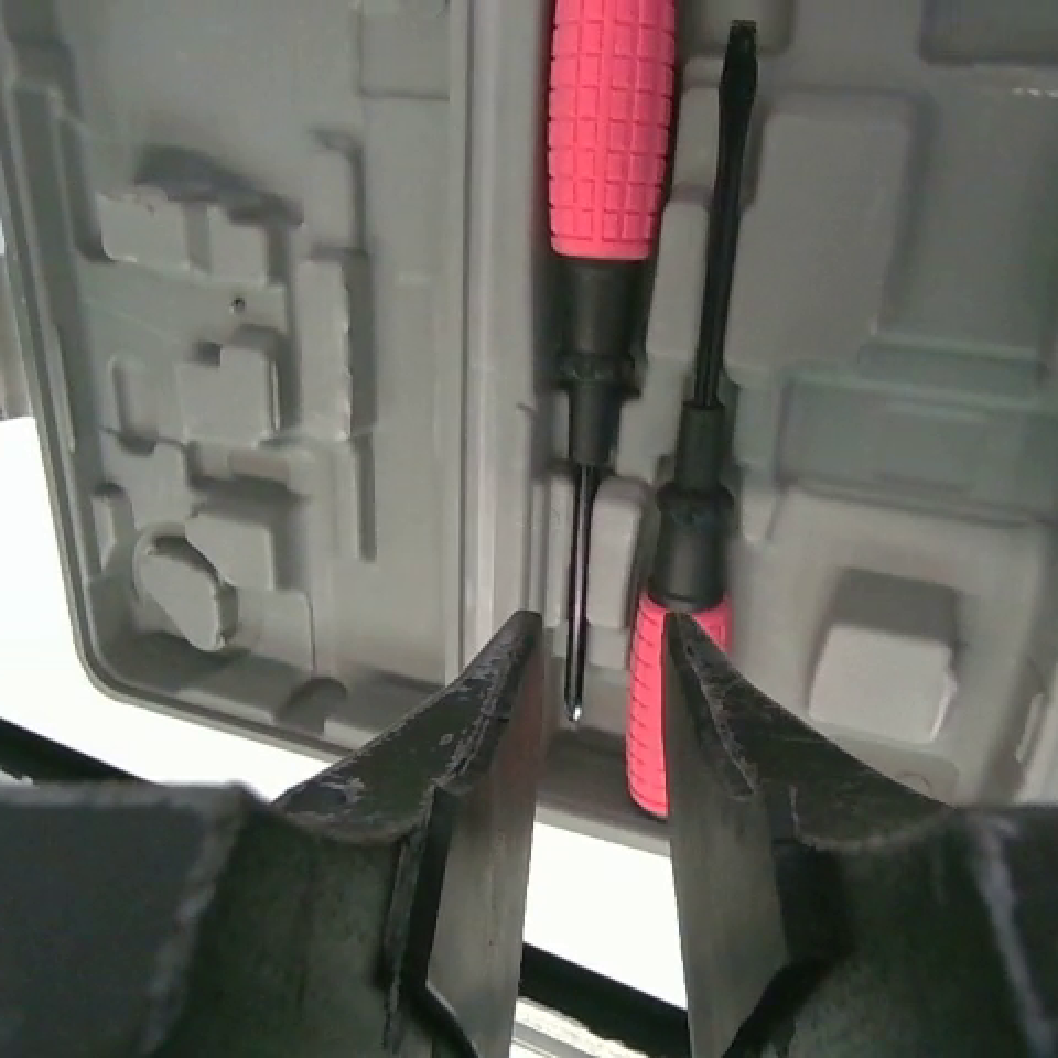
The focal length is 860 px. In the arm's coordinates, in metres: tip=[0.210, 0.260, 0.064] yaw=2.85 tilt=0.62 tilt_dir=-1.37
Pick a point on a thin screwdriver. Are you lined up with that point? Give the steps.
Thin screwdriver: pixel (695, 501)
Going straight down, the gripper lands at: (654, 554)
Gap right in the picture ~ 0.009 m
Gap up in the picture ~ 0.013 m
Picture right, in the arm's axes = (cos(yaw), sin(yaw)) = (cos(2.85), sin(2.85)) = (-0.958, 0.287)
Picture up, in the arm's axes = (-sin(yaw), cos(yaw)) = (-0.287, -0.958)
Move = gap right * picture right + gap up * picture up = 0.009 * (-0.958, 0.287) + 0.013 * (-0.287, -0.958) = (-0.012, -0.010) m
Goal = tip + move = (0.210, 0.260) + (-0.012, -0.010) = (0.198, 0.250) m
Length of the move = sqrt((-0.012)**2 + (-0.010)**2) = 0.016 m
Lined up (within 0.02 m)? 0.016 < 0.02, so yes
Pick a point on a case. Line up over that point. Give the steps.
Case: pixel (263, 307)
Going straight down, the gripper lands at: (654, 554)
Gap right in the picture ~ -0.100 m
Gap up in the picture ~ 0.046 m
Picture right, in the arm's axes = (cos(yaw), sin(yaw)) = (cos(2.85), sin(2.85)) = (-0.958, 0.287)
Picture up, in the arm's axes = (-sin(yaw), cos(yaw)) = (-0.287, -0.958)
Move = gap right * picture right + gap up * picture up = -0.100 * (-0.958, 0.287) + 0.046 * (-0.287, -0.958) = (0.083, -0.073) m
Goal = tip + move = (0.210, 0.260) + (0.083, -0.073) = (0.293, 0.187) m
Length of the move = sqrt(0.083**2 + (-0.073)**2) = 0.111 m
Already lined up (within 0.02 m)? 0.111 >= 0.02, so no
